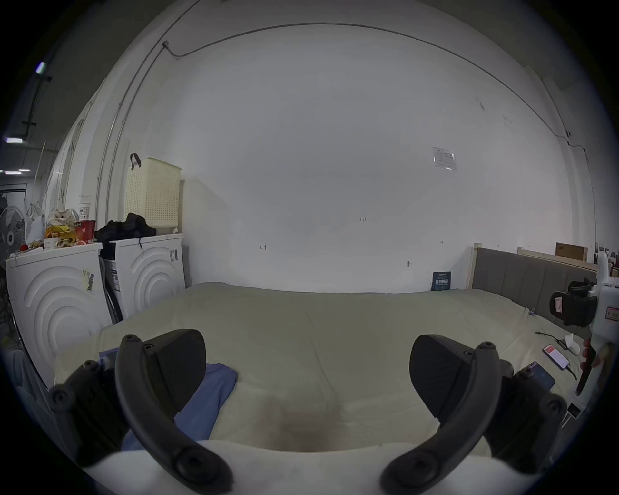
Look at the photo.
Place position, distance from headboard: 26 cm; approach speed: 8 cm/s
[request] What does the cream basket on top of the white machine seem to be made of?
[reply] The cream basket seems to be made of plastic.
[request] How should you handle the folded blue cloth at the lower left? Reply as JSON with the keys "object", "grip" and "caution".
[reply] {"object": "blue cloth", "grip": "pinch a fold gently and lift slowly", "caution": "avoid catching the sheet underneath"}
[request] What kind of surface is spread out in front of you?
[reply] It is a bed covered with a plain greenish sheet.
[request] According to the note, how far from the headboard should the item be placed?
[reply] 26 cm from the headboard
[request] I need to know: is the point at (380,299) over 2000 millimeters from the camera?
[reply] no
